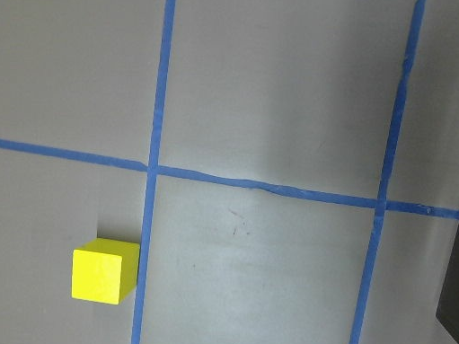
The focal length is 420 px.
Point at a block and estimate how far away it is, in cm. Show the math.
Pixel: (105, 264)
Endpoints: (73, 266), (137, 275)
Size in pixels = √((137 − 73)² + (275 − 266)²) = 65 px
True size ≈ 6.7 cm
Depth = focal length × true size ÷ size in pixels = 420 × 6.7 ÷ 65 = 43.3 cm
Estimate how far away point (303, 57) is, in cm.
41.3
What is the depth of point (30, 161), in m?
0.45
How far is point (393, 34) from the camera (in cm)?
40.4
